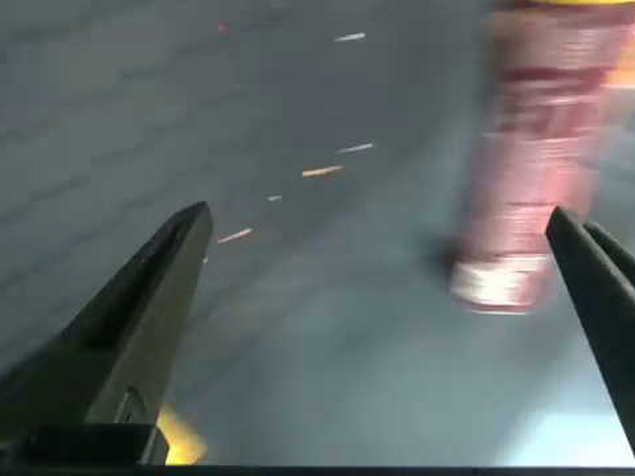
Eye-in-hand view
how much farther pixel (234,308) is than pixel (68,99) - 11.6cm
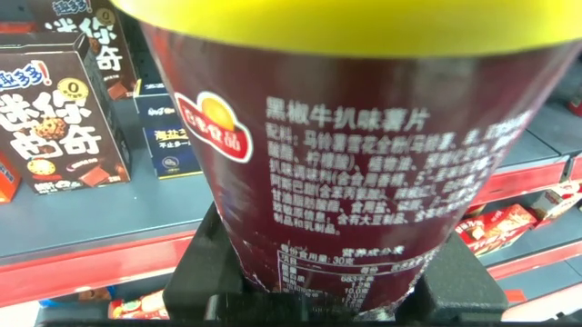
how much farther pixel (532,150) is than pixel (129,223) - 14.0cm
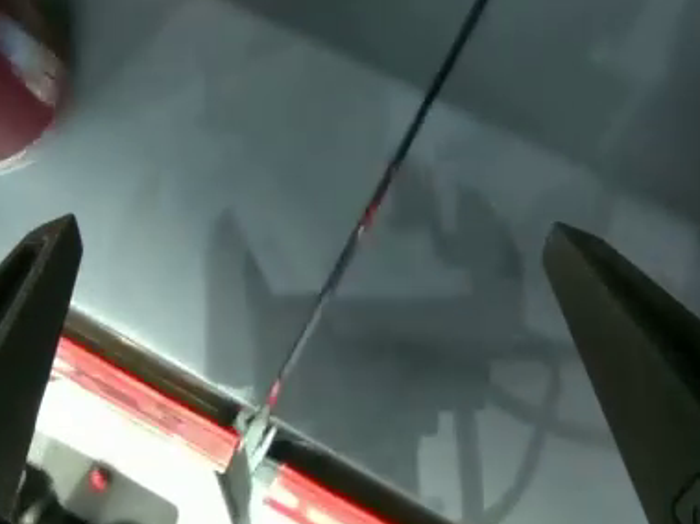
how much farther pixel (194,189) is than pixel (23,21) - 3.5cm
